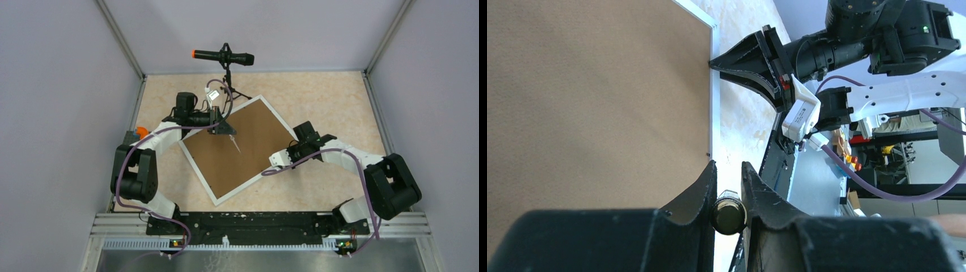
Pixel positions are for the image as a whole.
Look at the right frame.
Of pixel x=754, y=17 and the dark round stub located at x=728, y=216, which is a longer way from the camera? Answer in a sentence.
From the camera's viewpoint, the farther of pixel x=754, y=17 and the dark round stub located at x=728, y=216 is pixel x=754, y=17.
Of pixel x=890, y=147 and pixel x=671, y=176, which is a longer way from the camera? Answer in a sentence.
Checking pixel x=890, y=147 against pixel x=671, y=176, the farther from the camera turns out to be pixel x=890, y=147.
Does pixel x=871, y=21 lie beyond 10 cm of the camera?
Yes
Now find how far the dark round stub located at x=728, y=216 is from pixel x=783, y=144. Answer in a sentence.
The distance separating pixel x=783, y=144 and the dark round stub located at x=728, y=216 is roughly 48.6 cm.
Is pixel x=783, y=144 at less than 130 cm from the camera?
Yes
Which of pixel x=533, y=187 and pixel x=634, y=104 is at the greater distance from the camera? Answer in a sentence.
Of pixel x=533, y=187 and pixel x=634, y=104, the one farther from the camera is pixel x=634, y=104.
